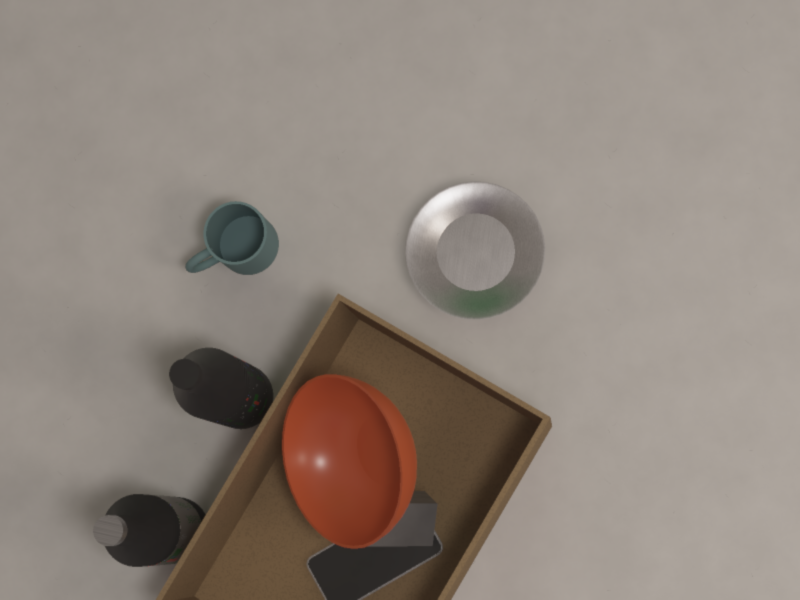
Quick one: depth of the bottle at [148, 529]? Roughly is fine. Answer in a sentence.
I'd estimate 178 cm.
Guess how far the plate at [475, 250] is from the lens. Roughly is fine. Answer in a sentence.
The camera is 200 cm from the plate at [475, 250].
Straight-line distance, the plate at [475, 250] to the bottle at [148, 529]? Roughly is fine. Answer in a sentence.
My estimate is 51 cm.
Find the depth of the bowl at [348, 459]. Roughly is fine. Answer in a sentence.
I'd say 189 cm.
Please report the distance between the lens and pixel [727, 382]. Roughly is fine. Tell me briefly.
Close to 196 cm.
Depth estimate for pixel [478, 224], please. Roughly is fine. Answer in a sentence.
It's about 201 cm away.
If I drew a straight line from the bowl at [348, 459] to pixel [727, 382], how long would it be? Roughly is fine. Answer in a sentence.
It comes to 44 cm.
